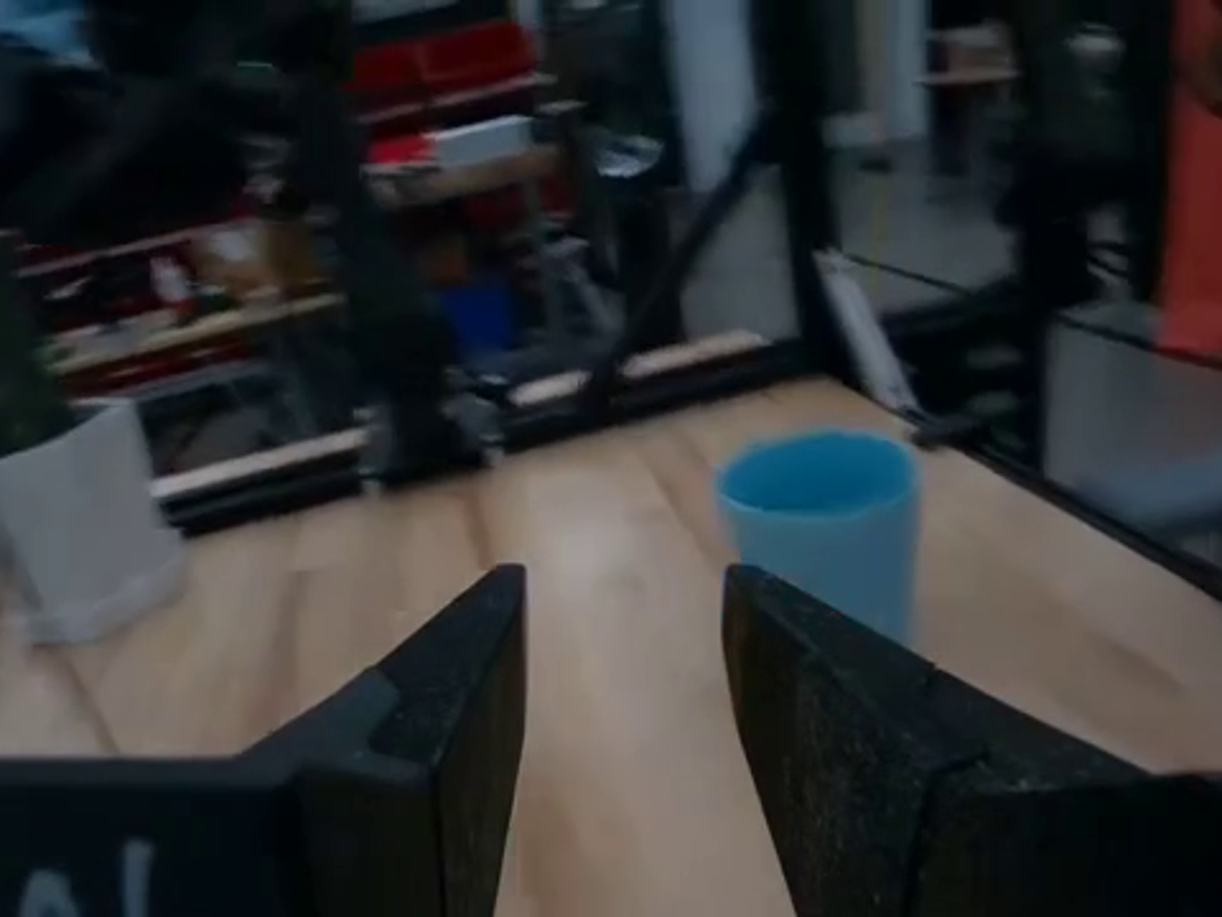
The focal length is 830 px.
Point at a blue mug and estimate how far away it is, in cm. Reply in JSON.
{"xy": [821, 487], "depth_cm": 40.8}
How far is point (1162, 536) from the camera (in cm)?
43.1
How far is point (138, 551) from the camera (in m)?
0.594
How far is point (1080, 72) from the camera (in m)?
0.689
